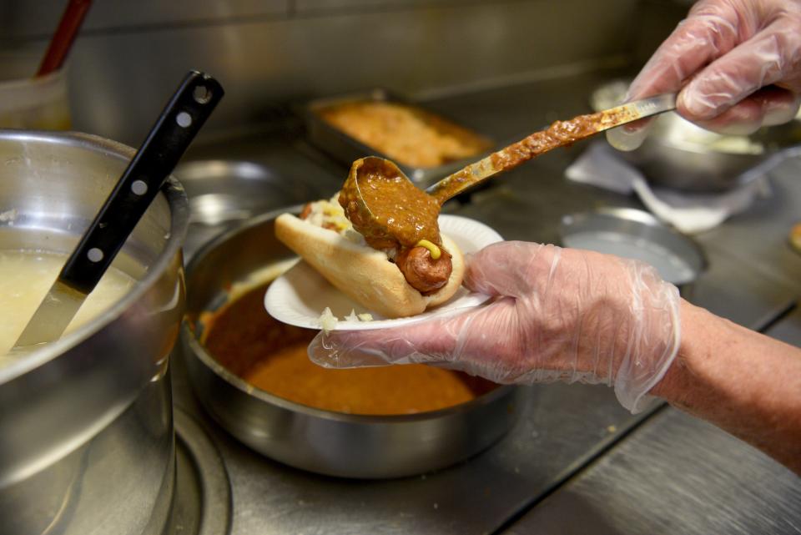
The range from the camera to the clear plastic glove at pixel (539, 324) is 46.7 centimeters.
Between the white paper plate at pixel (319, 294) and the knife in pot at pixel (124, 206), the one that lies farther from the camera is the white paper plate.
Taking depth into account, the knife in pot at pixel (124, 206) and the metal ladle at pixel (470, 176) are 21.2 centimeters apart.
